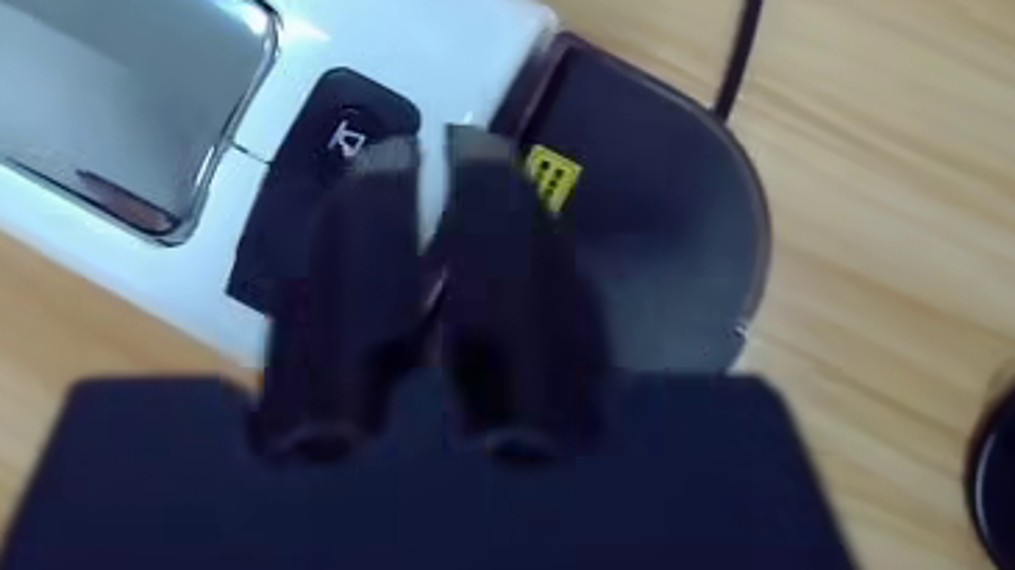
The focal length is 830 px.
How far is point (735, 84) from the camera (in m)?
0.350
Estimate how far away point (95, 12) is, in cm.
15.0
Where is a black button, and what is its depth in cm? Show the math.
Location: (351, 115)
Edges: (229, 279), (383, 86)
Span in pixels = √((383 - 229)² + (279 - 86)²) = 247 px
Physical span ≈ 4.6 cm
Distance = focal length × physical span / span in pixels = 830 × 4.6 / 247 = 15.5 cm
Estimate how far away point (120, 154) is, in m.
0.154
